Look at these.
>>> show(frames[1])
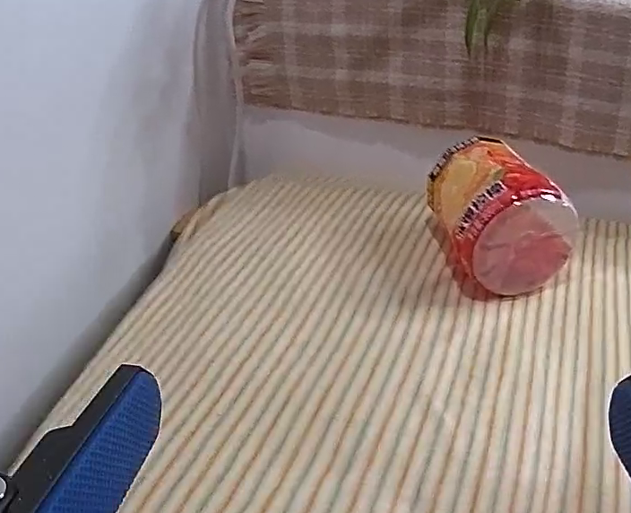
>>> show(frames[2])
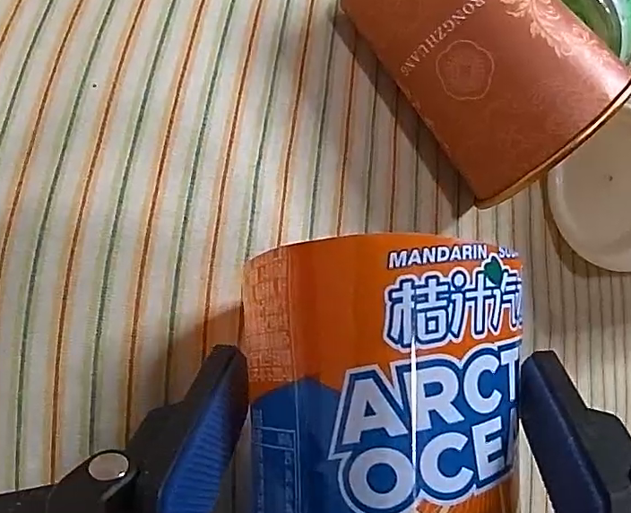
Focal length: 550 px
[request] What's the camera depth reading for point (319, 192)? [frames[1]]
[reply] 19.1 inches.
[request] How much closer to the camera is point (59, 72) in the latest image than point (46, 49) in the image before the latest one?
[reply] 6.7 inches.
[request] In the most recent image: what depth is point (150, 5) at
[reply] 5.9 inches.
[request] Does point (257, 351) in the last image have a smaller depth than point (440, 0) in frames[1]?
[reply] Yes.
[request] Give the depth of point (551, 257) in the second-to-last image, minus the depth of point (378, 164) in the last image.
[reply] 6.8 inches.
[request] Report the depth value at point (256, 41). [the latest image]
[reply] 6.5 inches.
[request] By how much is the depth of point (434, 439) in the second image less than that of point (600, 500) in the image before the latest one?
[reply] 5.4 inches.
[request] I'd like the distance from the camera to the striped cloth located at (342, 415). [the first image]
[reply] 11.2 inches.
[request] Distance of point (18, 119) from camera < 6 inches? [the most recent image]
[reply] Yes.
